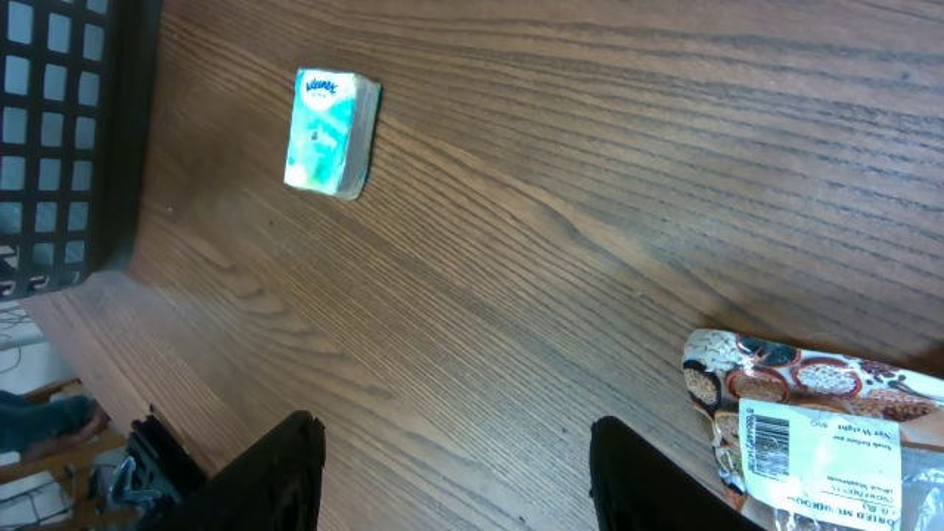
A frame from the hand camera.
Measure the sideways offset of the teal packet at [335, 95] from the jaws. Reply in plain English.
Probably 0.082 m to the left.

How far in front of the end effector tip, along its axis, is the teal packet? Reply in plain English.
0.232 m.

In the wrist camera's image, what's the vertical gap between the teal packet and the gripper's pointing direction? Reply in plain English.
A correction of 0.044 m up.

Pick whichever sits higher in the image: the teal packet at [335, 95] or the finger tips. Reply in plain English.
In the image, the teal packet at [335, 95] appears higher than the finger tips.

